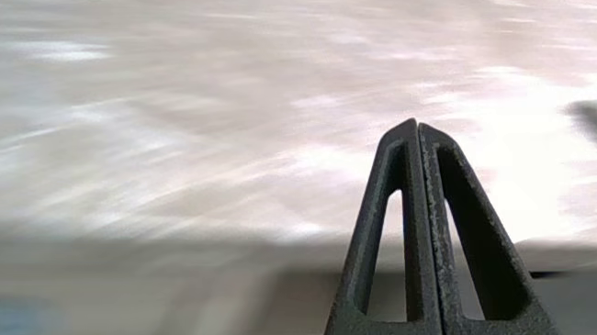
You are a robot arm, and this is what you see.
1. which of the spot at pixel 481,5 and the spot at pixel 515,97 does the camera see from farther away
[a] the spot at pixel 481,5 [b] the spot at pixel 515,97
a
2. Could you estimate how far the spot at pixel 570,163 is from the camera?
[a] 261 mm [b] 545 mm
b
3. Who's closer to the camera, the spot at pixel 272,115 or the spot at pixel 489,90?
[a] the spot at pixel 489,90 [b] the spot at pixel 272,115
b
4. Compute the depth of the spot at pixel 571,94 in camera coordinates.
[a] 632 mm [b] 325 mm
a
